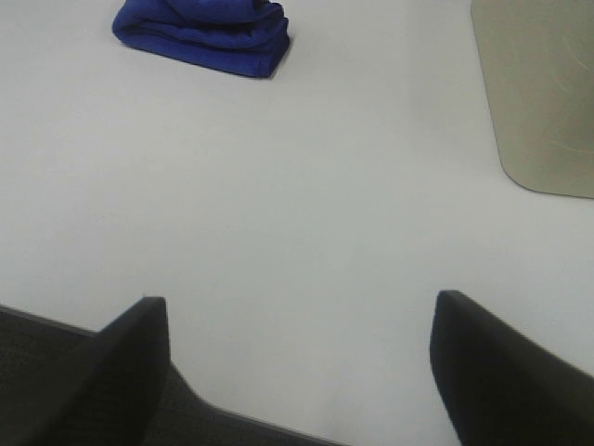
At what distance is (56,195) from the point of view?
0.383 meters

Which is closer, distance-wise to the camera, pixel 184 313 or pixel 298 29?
pixel 184 313

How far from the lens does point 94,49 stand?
1.593 ft

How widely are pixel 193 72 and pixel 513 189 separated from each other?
0.328 m

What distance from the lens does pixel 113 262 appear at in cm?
35.3

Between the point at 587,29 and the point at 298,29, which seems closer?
the point at 587,29

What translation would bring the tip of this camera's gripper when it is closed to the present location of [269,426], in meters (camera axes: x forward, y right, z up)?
(0.177, -0.018, -0.108)

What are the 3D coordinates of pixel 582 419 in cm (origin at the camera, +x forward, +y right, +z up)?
(6.5, 4.0, -2.9)

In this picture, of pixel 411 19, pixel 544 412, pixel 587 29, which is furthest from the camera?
pixel 411 19

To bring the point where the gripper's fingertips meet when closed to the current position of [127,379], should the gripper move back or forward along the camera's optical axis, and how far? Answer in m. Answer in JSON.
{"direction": "back", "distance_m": 0.027}

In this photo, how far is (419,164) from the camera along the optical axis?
16.75 inches

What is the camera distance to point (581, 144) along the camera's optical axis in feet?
1.142

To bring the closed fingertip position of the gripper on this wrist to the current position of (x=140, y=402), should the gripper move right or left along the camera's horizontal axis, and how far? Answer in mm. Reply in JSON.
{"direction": "left", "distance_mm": 34}

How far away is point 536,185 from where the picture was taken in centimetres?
40.4

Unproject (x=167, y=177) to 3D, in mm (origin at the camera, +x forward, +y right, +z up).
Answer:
(400, -111, 25)

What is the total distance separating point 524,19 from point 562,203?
0.159 m

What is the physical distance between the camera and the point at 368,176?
16.30 inches

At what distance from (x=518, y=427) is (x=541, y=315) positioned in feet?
1.014

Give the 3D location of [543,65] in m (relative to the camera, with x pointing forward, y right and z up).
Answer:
(0.348, 0.183, 0.105)

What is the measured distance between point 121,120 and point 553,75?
0.361 m

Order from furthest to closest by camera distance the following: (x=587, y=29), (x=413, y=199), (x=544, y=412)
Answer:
1. (x=413, y=199)
2. (x=587, y=29)
3. (x=544, y=412)

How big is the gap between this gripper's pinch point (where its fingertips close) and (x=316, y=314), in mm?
224

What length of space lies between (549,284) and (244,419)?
251mm

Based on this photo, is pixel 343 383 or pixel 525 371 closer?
pixel 525 371

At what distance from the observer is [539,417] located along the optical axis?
0.073 metres

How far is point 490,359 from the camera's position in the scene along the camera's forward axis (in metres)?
0.090

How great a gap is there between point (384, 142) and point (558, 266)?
178 millimetres
